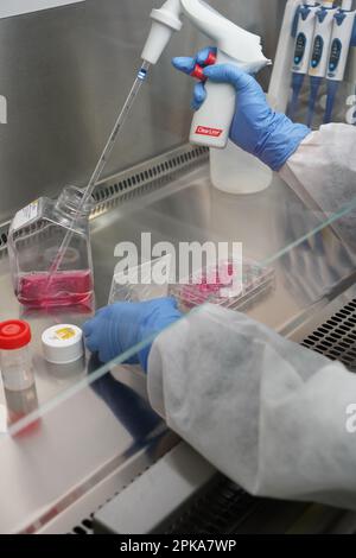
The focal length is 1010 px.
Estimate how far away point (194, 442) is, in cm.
88.0
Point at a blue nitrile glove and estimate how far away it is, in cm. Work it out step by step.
Location: (249, 113)
Edges: (195, 58), (291, 154)
Size in pixels = √((291 - 195)² + (154 - 58)²) = 136 px
Actual size ≈ 16.0 cm
Distance from the camera = focal length × actual size / size in pixels = 1010 × 16.0 / 136 = 118.8 cm
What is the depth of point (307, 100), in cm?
139.4
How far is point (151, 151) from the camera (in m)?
1.36
